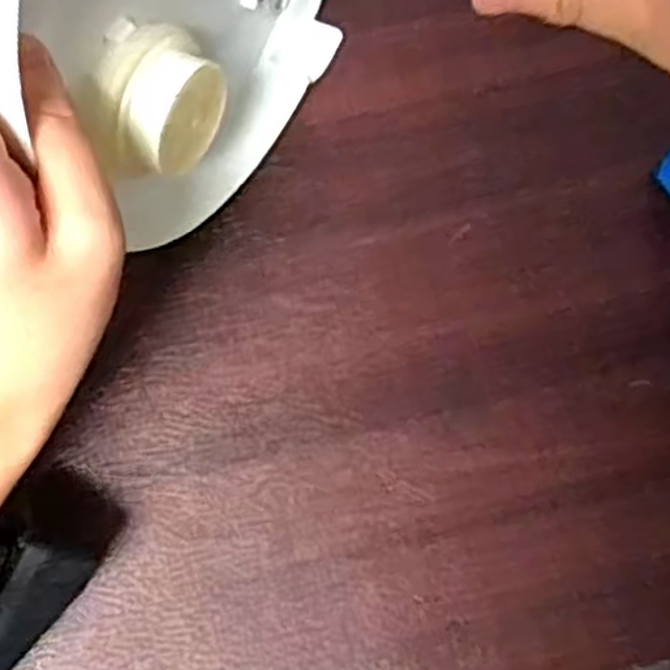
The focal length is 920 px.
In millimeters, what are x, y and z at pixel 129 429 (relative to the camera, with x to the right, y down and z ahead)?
(-82, 37, 355)

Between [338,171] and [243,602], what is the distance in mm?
178

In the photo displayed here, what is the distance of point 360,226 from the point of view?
0.384 meters

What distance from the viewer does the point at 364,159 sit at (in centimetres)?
39.0

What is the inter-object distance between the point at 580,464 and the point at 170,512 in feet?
0.527

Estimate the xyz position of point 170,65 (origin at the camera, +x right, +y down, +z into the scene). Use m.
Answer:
(-0.053, -0.085, 0.283)

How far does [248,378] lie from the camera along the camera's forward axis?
0.366m

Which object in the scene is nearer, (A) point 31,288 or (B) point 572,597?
(A) point 31,288

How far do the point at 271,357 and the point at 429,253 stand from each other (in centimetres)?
7.9

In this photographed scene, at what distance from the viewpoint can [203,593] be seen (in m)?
0.346

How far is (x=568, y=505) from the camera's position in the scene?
1.206 ft

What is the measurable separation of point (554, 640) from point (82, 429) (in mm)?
196

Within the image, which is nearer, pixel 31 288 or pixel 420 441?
pixel 31 288

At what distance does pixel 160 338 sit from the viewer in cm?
36.7

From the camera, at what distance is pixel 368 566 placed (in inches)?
13.95

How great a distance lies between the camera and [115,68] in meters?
0.282

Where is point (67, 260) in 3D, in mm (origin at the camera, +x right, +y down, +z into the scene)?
(-71, -20, 234)

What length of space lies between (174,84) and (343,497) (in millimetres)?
169

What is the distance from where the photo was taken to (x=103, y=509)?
13.71 inches

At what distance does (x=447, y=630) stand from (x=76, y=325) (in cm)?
19.1
